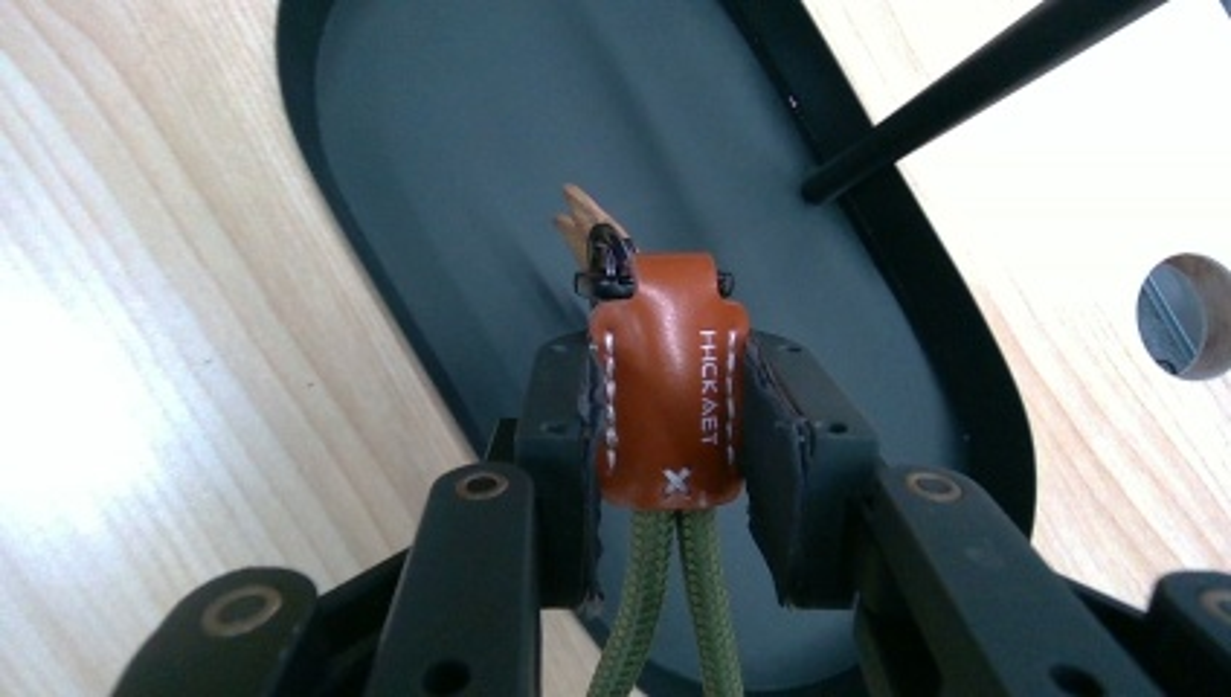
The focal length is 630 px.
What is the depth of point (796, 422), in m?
0.08
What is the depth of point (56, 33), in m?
0.19
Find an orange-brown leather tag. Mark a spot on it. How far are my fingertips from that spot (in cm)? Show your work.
Where the fingertips would meet: pixel (664, 384), depth ~ 11.2 cm
Orange-brown leather tag: pixel (669, 335), depth ~ 9.5 cm
Ahead = object depth - fingertip depth = 9.5 - 11.2 = -1.7 cm
Right of the fingertips ~ -0.1 cm
Down from the fingertips ~ -0.8 cm
Straight-line distance = sqrt(ahead**2 + right**2 + down**2) = sqrt((-1.7)**2 + (-0.1)**2 + (-0.8)**2) = 1.9 cm
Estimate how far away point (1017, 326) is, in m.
0.23
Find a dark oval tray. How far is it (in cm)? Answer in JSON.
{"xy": [468, 103], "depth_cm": 20.8}
